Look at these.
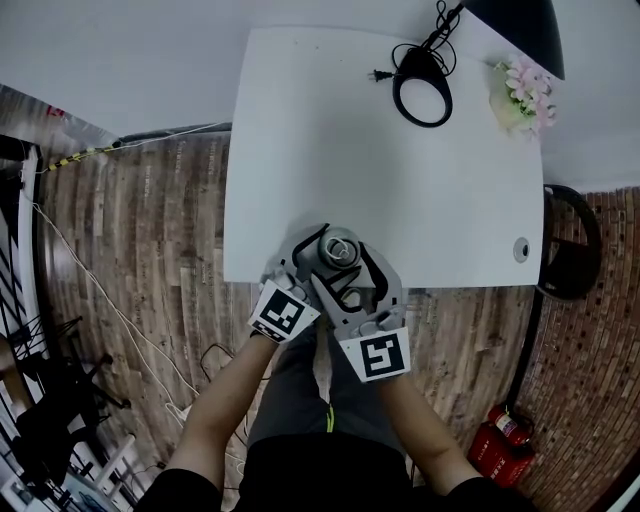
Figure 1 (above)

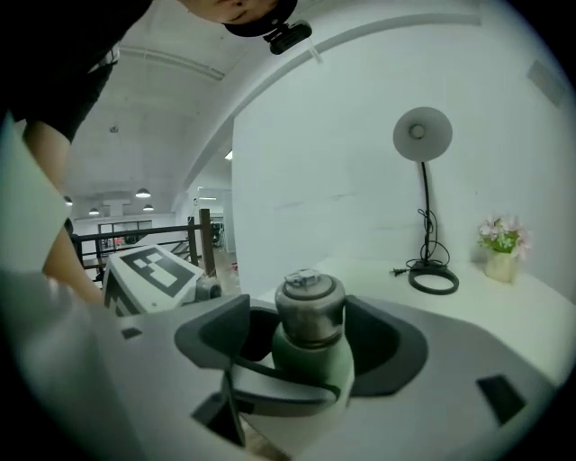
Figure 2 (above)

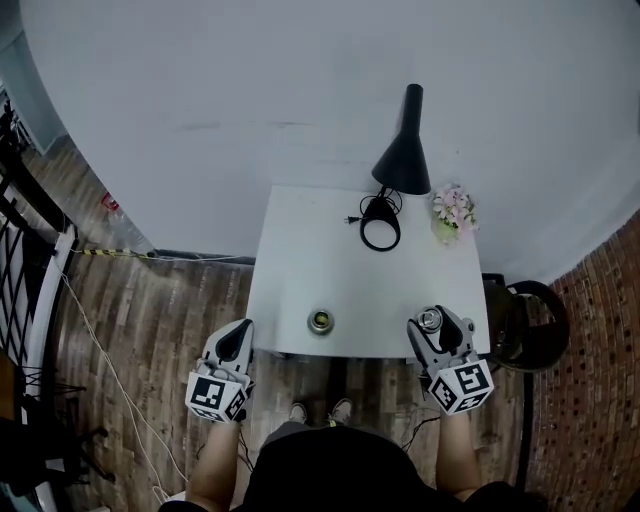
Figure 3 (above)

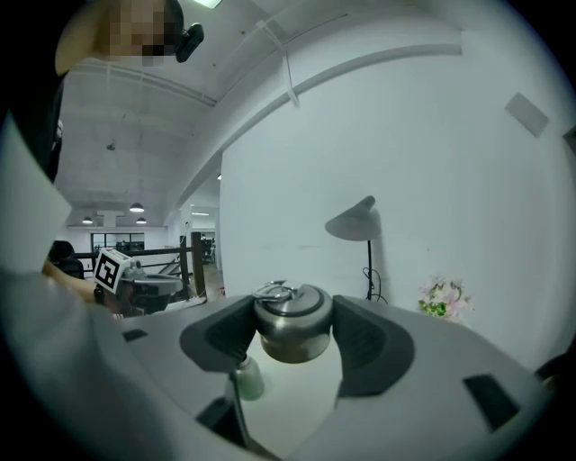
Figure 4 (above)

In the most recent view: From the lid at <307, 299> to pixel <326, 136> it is 82.3 centimeters.
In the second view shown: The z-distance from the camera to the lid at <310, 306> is 8.3 centimeters.
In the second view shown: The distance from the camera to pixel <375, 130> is 45.5 centimeters.
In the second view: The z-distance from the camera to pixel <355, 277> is 39.4 centimeters.
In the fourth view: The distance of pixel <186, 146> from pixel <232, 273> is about 391.4 centimeters.
